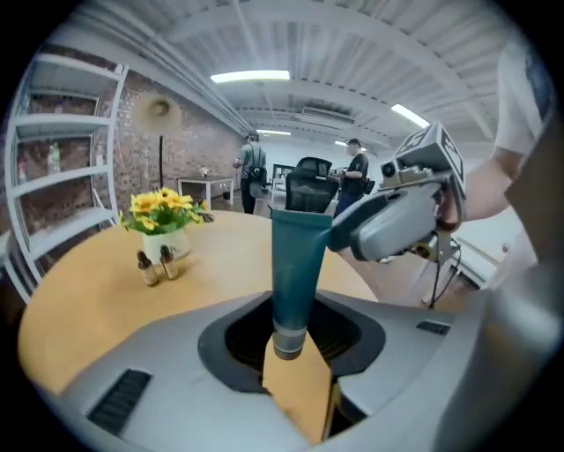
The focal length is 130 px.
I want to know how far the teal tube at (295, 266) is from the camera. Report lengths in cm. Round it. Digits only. 7
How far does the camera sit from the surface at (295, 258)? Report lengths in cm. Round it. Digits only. 7
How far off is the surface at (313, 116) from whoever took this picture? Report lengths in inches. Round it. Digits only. 115
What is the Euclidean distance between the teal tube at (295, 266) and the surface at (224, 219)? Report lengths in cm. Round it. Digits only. 61
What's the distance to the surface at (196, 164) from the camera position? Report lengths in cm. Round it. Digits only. 264
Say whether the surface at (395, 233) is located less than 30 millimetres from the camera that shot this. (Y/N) N
